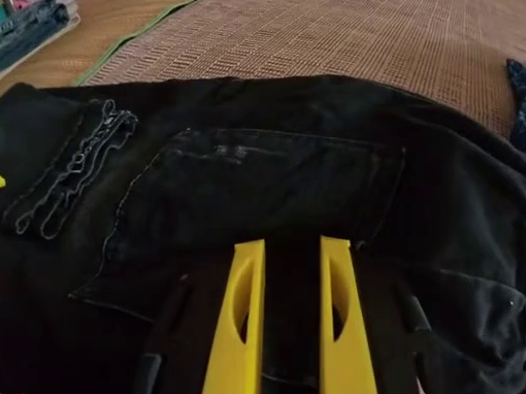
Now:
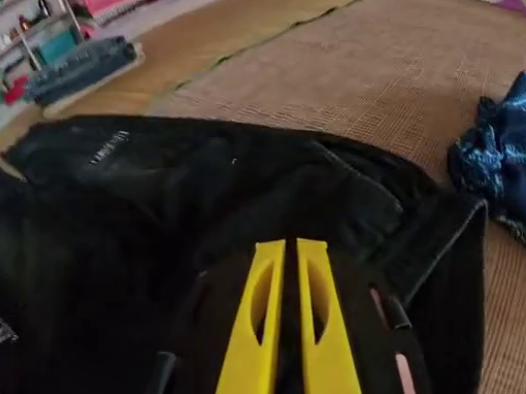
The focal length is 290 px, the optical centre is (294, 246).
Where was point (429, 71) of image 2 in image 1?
[436, 26]
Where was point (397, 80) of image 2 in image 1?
[406, 33]
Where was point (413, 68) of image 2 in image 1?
[417, 21]
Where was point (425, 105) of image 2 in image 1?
[449, 64]
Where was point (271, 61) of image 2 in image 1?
[241, 8]
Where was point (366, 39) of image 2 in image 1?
out of view
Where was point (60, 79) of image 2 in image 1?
out of view
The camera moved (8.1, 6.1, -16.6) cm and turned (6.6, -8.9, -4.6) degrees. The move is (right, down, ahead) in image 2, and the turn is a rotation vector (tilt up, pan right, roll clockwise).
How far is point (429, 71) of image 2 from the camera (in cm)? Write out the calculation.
In image 1: (436, 26)
Lens distortion: too large to triangulate
Depth ~ 69.9 cm
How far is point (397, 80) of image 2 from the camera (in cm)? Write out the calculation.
In image 1: (406, 33)
Lens distortion: too large to triangulate
Depth ~ 67.1 cm
